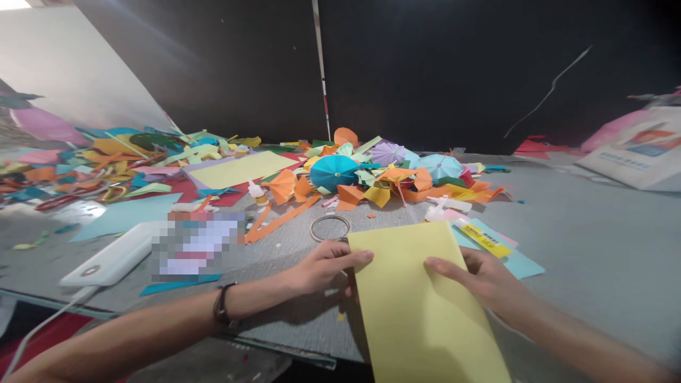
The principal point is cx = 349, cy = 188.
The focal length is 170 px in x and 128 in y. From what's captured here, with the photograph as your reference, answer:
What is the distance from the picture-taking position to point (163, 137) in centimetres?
70.2

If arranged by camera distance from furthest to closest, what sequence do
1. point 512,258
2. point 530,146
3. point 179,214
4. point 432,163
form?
1. point 530,146
2. point 432,163
3. point 179,214
4. point 512,258

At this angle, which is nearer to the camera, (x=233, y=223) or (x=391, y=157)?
(x=233, y=223)

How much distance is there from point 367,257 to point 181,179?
26.74 inches

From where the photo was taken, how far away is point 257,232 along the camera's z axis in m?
0.366

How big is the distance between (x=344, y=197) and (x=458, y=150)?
0.656 metres

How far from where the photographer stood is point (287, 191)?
15.91 inches

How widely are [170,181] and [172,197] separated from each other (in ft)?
0.409

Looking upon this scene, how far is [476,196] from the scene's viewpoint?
1.531ft

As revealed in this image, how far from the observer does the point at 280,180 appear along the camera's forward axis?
1.372ft

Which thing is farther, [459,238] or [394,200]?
[394,200]

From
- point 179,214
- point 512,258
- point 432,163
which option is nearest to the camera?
point 512,258

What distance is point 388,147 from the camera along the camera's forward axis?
0.563 metres

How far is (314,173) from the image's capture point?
1.498ft

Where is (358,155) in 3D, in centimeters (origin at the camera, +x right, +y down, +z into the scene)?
(3.2, -15.0, 58.1)

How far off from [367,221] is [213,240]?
316 millimetres

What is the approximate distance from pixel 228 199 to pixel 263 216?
14.7 cm

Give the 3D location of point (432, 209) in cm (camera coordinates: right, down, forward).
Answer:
(16.6, 5.4, 34.1)

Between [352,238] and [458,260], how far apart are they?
0.140 meters

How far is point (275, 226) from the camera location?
0.382 m

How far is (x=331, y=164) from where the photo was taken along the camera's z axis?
458 mm

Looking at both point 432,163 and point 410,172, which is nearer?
point 410,172

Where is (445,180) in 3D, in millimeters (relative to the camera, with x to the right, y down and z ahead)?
(257, -30, 460)
